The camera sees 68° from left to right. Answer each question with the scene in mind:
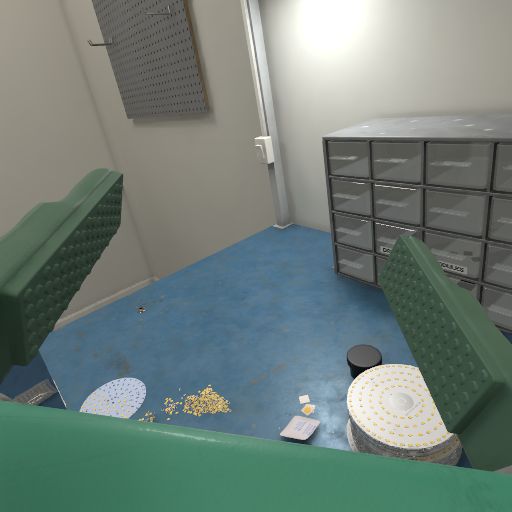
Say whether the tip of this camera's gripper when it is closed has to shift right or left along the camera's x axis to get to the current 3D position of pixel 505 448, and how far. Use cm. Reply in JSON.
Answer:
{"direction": "right", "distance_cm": 5.4}

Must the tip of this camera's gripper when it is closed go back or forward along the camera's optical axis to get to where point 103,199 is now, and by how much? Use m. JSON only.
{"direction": "back", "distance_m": 0.029}

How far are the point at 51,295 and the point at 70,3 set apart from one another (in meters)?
2.258

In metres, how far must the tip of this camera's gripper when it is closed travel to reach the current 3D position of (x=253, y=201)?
1.160

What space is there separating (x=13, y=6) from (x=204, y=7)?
4.170 feet

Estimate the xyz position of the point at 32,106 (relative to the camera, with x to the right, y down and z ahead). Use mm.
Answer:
(-1122, -751, 1902)

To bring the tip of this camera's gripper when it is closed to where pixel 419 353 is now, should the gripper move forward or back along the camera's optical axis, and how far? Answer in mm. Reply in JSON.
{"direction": "back", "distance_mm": 29}

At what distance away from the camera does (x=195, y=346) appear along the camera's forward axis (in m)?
0.697

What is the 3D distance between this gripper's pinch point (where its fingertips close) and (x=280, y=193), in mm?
968

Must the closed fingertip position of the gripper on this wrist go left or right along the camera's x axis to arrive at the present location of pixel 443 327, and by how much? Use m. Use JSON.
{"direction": "right", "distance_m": 0.052}

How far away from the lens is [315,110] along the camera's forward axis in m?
0.931

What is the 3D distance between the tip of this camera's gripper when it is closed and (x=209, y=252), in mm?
1593

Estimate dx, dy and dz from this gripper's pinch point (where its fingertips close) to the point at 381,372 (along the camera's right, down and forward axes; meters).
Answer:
(0.162, 0.162, 0.348)

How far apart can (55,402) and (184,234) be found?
3.199 feet

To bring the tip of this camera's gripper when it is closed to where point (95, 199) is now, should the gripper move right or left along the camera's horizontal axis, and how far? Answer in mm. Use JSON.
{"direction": "left", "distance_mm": 50}

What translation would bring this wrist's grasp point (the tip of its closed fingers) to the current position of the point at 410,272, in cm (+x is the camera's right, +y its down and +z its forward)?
(5.2, 1.6, -1.4)

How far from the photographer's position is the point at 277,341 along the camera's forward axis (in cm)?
66.9

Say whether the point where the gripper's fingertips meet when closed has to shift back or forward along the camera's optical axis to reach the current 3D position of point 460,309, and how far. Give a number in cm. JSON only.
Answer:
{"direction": "back", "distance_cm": 3.7}

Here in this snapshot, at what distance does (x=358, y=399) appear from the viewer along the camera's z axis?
1.514 ft

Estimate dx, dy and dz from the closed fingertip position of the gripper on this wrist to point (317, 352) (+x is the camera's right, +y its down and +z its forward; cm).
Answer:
(10.0, 16.9, 48.0)
